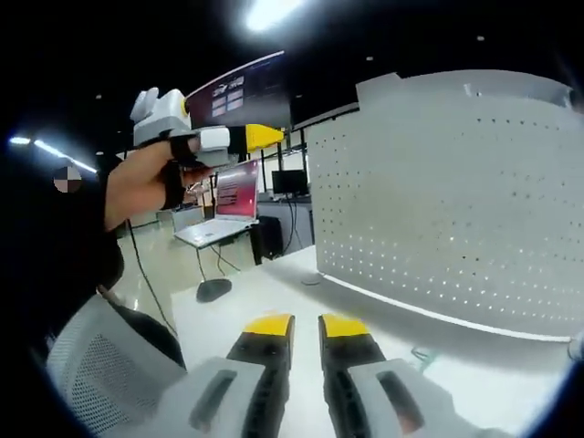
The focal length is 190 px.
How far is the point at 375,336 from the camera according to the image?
0.866 ft

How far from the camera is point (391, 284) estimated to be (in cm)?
33.6

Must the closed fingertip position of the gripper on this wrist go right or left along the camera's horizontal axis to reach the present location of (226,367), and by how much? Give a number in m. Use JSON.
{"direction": "left", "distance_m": 0.037}

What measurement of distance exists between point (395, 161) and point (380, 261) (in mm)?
187

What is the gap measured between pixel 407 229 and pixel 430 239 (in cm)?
4.5

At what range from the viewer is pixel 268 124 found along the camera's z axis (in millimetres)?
584

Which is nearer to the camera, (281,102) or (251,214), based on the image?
(281,102)

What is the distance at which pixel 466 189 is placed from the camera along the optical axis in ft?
0.656

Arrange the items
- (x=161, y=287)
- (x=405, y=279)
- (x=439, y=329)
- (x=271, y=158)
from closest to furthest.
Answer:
(x=439, y=329) → (x=405, y=279) → (x=161, y=287) → (x=271, y=158)

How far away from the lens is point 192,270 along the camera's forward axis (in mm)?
2456

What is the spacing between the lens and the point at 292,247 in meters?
2.725

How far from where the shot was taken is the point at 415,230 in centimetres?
28.2

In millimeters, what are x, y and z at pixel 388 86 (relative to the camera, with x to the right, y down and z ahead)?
(1305, -2107, 2181)

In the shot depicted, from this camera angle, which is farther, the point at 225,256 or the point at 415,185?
the point at 225,256

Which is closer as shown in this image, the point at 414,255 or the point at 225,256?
the point at 414,255

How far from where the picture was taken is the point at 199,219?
3.989 m

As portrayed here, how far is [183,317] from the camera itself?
1.094 feet

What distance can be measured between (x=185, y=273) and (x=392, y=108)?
2.936m

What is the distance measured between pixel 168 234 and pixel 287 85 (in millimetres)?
5584

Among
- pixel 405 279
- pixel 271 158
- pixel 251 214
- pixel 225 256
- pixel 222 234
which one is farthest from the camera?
pixel 271 158

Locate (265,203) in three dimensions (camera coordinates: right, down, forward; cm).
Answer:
(-59.0, -32.8, 297.6)

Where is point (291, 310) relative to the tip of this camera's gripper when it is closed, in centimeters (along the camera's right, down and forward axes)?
(-3.4, 12.2, 23.9)

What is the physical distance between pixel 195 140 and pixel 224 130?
31 millimetres

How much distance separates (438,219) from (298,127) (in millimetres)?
4837

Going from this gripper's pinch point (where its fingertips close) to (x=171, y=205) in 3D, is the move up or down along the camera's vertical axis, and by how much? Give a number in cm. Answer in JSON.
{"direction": "up", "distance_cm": 7.8}

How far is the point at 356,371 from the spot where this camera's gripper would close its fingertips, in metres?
0.075

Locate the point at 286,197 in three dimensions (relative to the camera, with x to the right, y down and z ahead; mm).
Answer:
(-248, -415, 3009)
